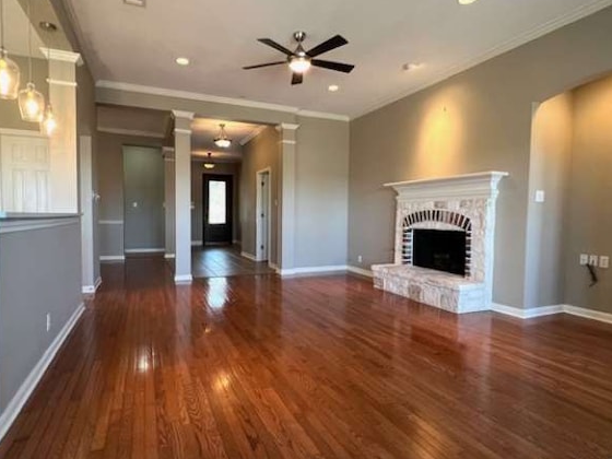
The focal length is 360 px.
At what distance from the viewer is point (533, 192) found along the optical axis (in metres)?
4.06

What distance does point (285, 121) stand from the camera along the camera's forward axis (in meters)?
6.52

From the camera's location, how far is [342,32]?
3838mm

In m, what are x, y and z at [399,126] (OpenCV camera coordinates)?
(1.51, -1.68, 5.92)

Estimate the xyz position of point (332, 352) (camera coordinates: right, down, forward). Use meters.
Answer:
(0.22, 1.03, 3.00)

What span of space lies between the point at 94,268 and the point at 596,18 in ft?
21.6

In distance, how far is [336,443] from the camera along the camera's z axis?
182 cm

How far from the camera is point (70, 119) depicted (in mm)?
3708

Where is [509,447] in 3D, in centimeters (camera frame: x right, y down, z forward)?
(101, 109, 182)

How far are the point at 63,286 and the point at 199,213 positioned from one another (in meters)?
8.90

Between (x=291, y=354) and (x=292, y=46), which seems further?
(x=292, y=46)

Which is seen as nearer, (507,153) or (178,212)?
(507,153)

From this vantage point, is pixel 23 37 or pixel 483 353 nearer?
pixel 483 353

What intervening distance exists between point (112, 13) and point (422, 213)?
175 inches

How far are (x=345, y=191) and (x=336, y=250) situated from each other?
120 cm

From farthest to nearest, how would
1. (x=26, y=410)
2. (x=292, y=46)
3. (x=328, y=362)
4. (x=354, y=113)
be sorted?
(x=354, y=113), (x=292, y=46), (x=328, y=362), (x=26, y=410)

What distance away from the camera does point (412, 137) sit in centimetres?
565

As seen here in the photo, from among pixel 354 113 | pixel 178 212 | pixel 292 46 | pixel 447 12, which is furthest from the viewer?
pixel 354 113

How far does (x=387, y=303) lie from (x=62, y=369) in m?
3.55

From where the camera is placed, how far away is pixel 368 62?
4.63 meters

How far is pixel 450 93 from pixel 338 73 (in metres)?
1.55

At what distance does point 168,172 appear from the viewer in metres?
8.28

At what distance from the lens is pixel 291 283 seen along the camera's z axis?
589cm
